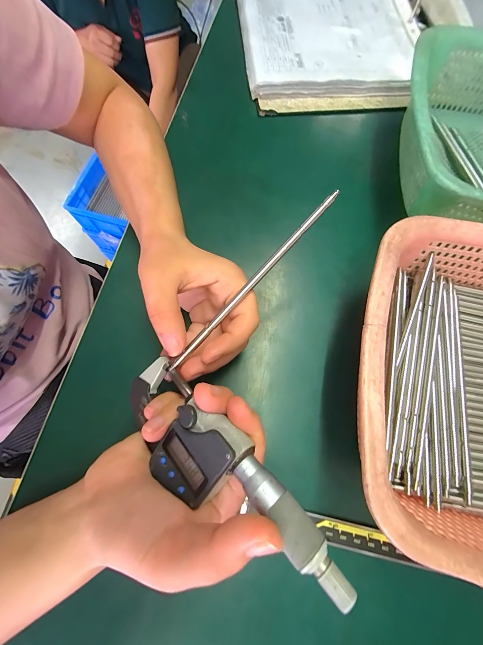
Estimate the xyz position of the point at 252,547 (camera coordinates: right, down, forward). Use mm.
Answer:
(5, 94, 113)

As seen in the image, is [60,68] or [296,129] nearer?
[60,68]

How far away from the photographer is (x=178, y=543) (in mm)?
121

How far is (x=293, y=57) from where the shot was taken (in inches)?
13.21

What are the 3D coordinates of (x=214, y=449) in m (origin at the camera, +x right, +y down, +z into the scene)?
(-0.014, 0.065, 0.139)

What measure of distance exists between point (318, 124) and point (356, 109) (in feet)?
0.183

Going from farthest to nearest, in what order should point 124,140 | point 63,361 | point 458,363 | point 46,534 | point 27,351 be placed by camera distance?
1. point 63,361
2. point 27,351
3. point 124,140
4. point 458,363
5. point 46,534

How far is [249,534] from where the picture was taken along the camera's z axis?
11.4 centimetres

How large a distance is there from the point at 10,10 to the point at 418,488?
39.5 cm

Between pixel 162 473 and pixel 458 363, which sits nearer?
pixel 162 473

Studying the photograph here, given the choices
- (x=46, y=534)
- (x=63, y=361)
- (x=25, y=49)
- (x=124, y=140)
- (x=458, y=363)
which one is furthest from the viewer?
(x=63, y=361)

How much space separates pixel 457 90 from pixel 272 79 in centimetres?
21.2

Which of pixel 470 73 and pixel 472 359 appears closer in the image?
pixel 472 359

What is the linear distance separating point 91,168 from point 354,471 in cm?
98.1

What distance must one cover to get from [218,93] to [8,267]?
0.314 metres

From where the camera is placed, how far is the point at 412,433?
0.191 metres

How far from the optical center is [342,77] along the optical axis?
0.332 meters

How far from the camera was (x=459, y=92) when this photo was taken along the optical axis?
30.5cm

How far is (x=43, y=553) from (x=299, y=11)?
0.609 m

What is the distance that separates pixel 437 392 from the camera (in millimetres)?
204

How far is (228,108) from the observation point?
0.335 metres

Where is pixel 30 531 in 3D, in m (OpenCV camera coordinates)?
(-0.116, 0.115, 0.151)

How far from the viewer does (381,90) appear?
334 millimetres
